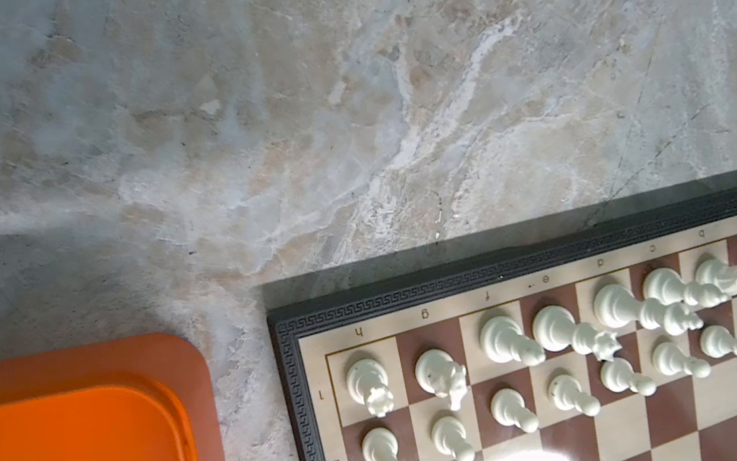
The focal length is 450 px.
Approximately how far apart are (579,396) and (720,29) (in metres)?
0.20

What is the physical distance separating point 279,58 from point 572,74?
0.469ft

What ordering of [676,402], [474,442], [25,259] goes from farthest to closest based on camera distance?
1. [676,402]
2. [474,442]
3. [25,259]

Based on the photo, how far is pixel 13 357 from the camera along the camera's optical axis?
0.18m

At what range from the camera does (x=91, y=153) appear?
18.6 cm

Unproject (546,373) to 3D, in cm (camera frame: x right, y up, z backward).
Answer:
(8.7, -6.6, -21.2)

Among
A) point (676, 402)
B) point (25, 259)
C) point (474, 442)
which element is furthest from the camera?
point (676, 402)

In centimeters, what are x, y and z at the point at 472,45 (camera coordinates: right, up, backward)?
(4.9, 7.9, -21.9)

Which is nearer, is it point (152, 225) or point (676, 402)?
point (152, 225)

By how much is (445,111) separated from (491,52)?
3.5cm

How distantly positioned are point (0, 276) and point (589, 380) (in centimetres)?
26.5

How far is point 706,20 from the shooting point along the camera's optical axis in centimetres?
24.6

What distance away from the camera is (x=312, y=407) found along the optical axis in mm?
188

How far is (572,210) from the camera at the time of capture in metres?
0.23

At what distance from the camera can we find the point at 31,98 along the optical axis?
18.1cm

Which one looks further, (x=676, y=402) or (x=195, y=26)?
(x=676, y=402)

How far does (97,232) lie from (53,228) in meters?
0.02

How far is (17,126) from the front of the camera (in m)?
0.18

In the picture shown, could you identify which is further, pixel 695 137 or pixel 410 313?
pixel 695 137

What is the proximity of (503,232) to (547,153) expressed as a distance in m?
0.04

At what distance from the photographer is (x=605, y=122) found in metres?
0.23

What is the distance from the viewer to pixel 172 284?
192 millimetres

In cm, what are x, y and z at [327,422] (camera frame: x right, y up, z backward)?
(-1.8, -7.9, -18.9)
